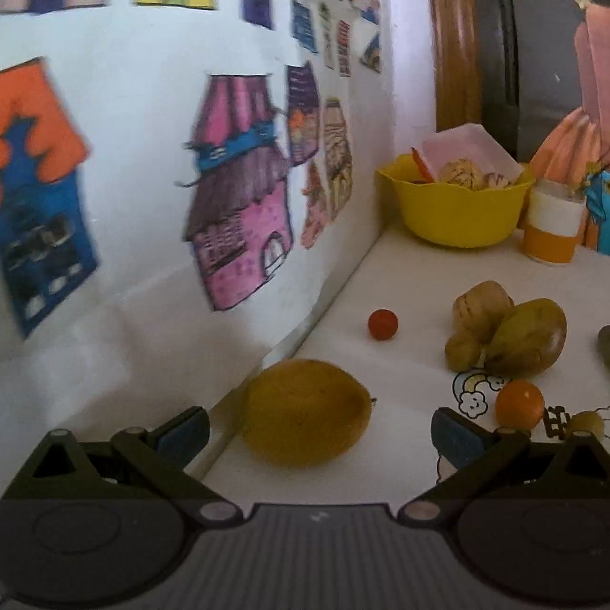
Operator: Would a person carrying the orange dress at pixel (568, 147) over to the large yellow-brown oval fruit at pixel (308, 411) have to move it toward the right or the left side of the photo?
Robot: left
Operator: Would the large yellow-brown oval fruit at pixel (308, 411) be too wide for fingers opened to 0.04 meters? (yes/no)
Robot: yes
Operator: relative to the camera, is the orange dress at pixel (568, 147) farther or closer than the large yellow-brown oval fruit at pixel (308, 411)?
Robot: farther
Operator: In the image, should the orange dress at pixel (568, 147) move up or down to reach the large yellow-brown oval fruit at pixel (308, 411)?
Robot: down
